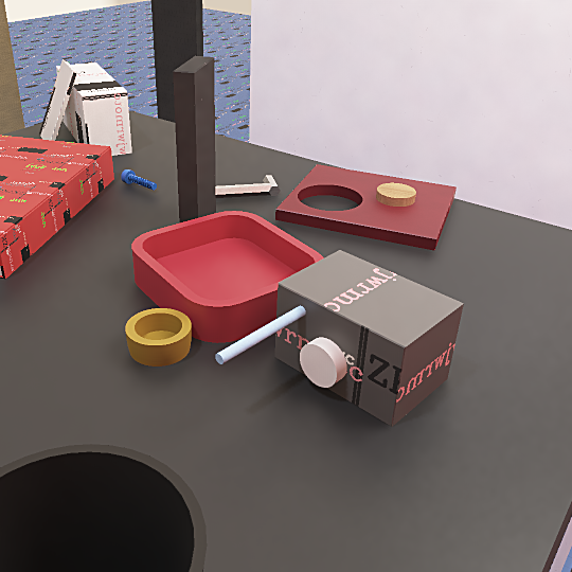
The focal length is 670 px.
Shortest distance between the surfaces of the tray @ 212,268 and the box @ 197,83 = 1.5cm
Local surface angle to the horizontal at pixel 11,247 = 90 deg
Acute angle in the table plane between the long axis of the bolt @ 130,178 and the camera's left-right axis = 37 deg
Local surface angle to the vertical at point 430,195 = 90 deg
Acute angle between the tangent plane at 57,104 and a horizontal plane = 67 deg
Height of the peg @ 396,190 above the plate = 0.7cm
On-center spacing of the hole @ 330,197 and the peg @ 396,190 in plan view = 5.1cm
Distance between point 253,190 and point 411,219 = 12.9cm
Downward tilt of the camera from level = 31 deg
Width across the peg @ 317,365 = 2.3cm
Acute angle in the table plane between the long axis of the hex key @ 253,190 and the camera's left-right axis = 13 deg
